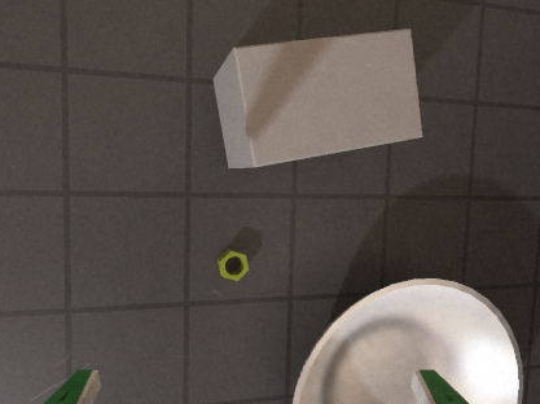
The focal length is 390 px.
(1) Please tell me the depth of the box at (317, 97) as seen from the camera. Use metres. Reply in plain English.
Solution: Depth: 0.142 m.
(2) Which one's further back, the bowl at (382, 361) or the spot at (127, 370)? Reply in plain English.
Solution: It's the bowl at (382, 361).
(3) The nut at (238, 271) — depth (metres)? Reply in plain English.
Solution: Estimated at 0.185 m.
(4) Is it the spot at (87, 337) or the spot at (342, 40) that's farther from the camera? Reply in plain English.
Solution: The farther one is the spot at (87, 337).
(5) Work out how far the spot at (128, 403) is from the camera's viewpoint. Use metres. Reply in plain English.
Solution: 0.179 m or so.
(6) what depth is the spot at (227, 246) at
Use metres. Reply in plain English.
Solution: Around 0.187 m.
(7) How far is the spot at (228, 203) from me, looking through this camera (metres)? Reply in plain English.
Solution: Approximately 0.185 m.
